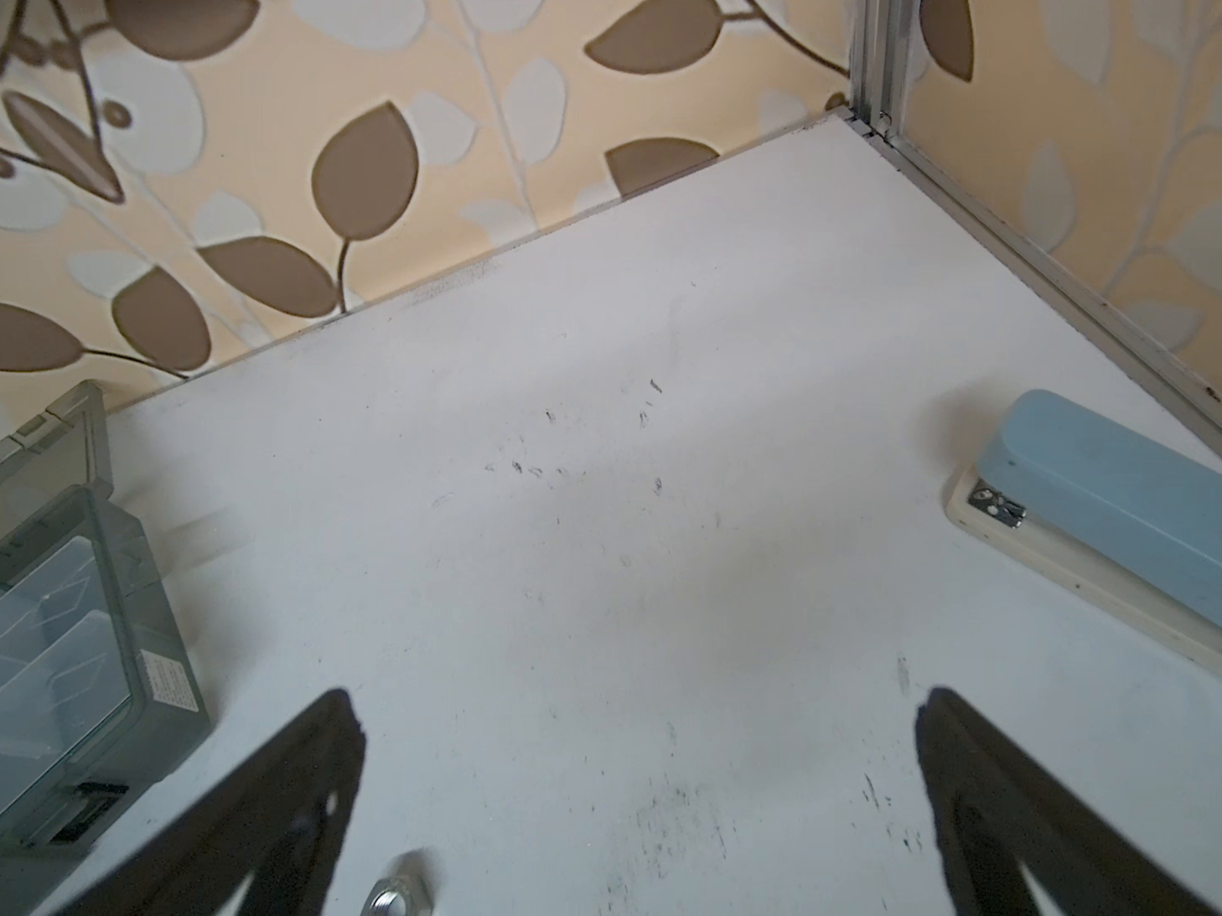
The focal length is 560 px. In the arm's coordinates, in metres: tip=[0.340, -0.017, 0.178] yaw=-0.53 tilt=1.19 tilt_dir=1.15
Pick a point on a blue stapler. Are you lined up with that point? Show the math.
Blue stapler: pixel (1172, 538)
Going straight down, the gripper lands at: (748, 836)
Offset right in the picture: about 0.159 m
Offset up in the picture: about 0.070 m
Picture right, in the arm's axes = (cos(yaw), sin(yaw)) = (cos(-0.53), sin(-0.53)) = (0.863, -0.506)
Picture up, in the arm's axes = (-sin(yaw), cos(yaw)) = (0.506, 0.863)
Move = offset right * picture right + offset up * picture up = 0.159 * (0.863, -0.506) + 0.070 * (0.506, 0.863) = (0.173, -0.020) m
Target = tip + move = (0.340, -0.017) + (0.173, -0.020) = (0.513, -0.037) m
Length of the move = sqrt(0.173^2 + (-0.020)^2) = 0.174 m
Lined up (within 0.02 m)? 0.174 >= 0.02, so no
